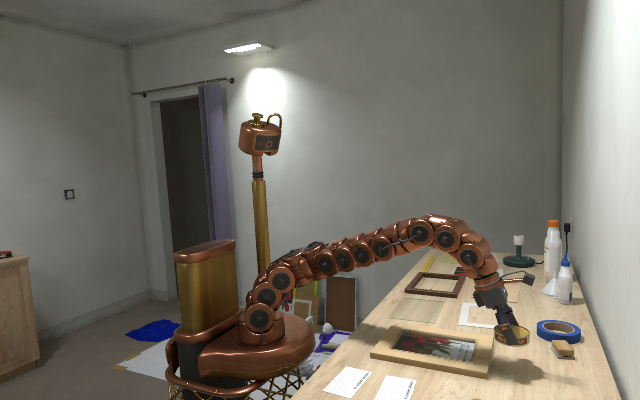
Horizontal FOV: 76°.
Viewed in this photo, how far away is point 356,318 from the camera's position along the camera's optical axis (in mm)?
3237

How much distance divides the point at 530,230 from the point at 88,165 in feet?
12.017

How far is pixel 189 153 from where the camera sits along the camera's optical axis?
196.42 inches

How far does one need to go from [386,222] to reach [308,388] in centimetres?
218.0

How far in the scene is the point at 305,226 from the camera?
11.200 ft

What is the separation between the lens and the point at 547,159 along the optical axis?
8.442 feet

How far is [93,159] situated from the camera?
12.398 feet

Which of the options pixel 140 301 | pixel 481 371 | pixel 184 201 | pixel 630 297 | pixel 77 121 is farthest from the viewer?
pixel 184 201

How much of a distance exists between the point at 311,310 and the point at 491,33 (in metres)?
2.391

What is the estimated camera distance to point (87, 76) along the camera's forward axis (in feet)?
12.227

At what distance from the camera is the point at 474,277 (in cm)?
103.3

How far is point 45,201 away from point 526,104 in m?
3.713

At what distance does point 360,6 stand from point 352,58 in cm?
36.4

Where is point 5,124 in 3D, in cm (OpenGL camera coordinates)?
(-240.1, 57.6, -314.1)

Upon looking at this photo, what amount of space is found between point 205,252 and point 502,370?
3.115ft

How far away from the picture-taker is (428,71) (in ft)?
9.287

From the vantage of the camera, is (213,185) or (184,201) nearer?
(213,185)

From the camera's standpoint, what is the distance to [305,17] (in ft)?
10.476

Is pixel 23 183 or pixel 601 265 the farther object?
pixel 23 183

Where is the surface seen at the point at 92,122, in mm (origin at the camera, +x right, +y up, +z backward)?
(-2085, 710, -3770)

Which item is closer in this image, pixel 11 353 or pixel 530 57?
pixel 530 57

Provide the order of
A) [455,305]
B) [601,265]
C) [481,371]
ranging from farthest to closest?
[455,305] > [601,265] > [481,371]

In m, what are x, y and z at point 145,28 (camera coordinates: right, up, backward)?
(-1.528, 1.502, -3.603)
